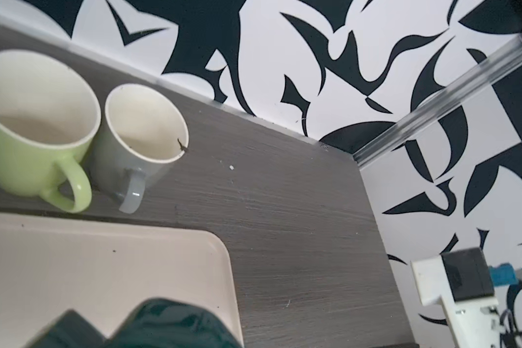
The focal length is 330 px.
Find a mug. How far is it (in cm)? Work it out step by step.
Pixel: (35, 106)
Edge pixels: (25, 195), (41, 54)
Size in pixels = sqrt((41 - 25)**2 + (195 - 54)**2) = 142 px
Physical size ~ 11.4 cm
Depth = focal length * physical size / size in pixels = 330 * 11.4 / 142 = 26.5 cm
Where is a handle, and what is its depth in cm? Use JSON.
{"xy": [52, 196], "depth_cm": 30.2}
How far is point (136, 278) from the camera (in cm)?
35.0
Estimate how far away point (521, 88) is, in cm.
62.3
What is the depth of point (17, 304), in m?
0.277
